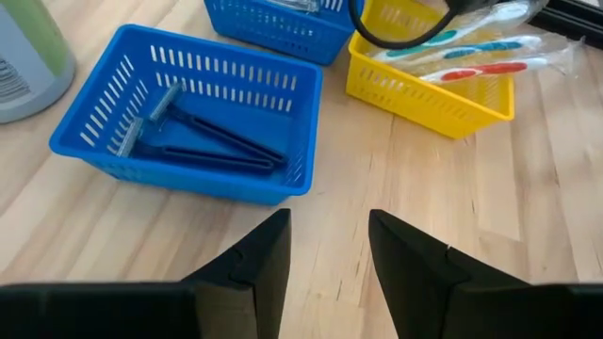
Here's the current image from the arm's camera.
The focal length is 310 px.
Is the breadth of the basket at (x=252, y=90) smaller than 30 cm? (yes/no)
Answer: Yes.
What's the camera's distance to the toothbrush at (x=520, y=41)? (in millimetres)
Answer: 281 mm.
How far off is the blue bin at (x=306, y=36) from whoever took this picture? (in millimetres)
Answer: 290 mm.
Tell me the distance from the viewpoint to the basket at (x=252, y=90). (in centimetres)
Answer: 25.9 cm.
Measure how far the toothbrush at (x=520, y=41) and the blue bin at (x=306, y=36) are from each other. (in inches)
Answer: 7.9 in.
